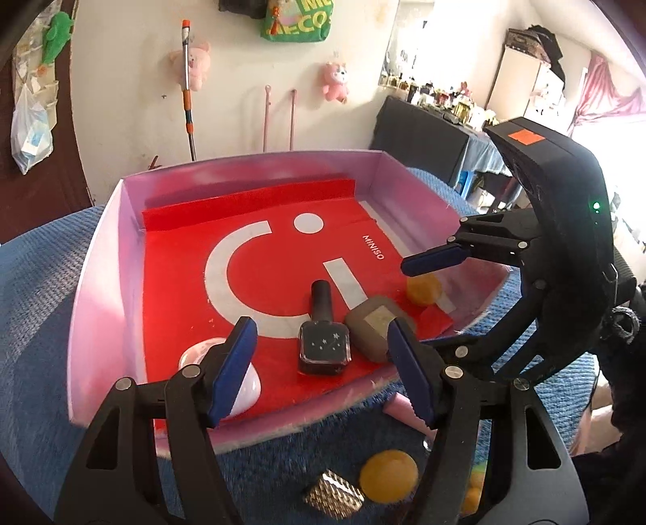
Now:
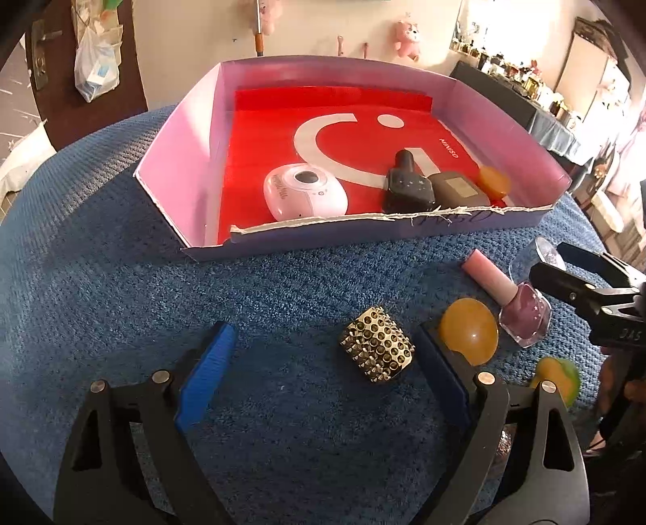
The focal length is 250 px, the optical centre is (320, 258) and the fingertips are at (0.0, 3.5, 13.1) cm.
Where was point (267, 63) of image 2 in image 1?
[174, 171]
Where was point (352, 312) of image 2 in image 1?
[282, 477]
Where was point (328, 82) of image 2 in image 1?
[241, 185]
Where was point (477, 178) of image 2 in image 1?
[403, 289]
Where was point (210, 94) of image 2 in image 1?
[113, 238]
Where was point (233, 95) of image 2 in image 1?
[141, 216]
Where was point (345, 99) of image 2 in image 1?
[259, 203]
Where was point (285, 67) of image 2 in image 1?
[193, 174]
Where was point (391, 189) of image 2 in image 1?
[303, 356]
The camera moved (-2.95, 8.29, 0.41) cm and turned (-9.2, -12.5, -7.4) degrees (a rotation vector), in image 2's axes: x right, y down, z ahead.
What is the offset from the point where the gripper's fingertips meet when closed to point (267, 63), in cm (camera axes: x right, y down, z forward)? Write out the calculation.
Match in image 1: (174, 171)
Lens distortion: too large to triangulate
Depth ≈ 21.0 cm
Right of the camera ≈ -5.9 cm
Down from the camera ≈ -21.6 cm
Offset = (right, down, depth) - fingertips = (-5.9, -21.6, 21.0) - (0.0, 3.5, 13.1) = (-5.9, -25.1, 7.9) cm
Between the fingers? no
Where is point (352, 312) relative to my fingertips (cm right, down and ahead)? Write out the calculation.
Match in image 1: (282, 477)
Lens distortion: too large to triangulate
Depth ≈ 12.7 cm
Right of the camera = (x - centre x) × depth / focal length = (352 - 320) × 12.7 / 250 = 1.6 cm
Down from the camera = (y - centre y) × depth / focal length = (312 - 258) × 12.7 / 250 = 2.7 cm
Offset = (right, down, depth) - fingertips = (1.6, 2.7, 12.7) - (0.0, 3.5, 13.1) = (1.6, -0.8, -0.4) cm
Between the fingers? yes
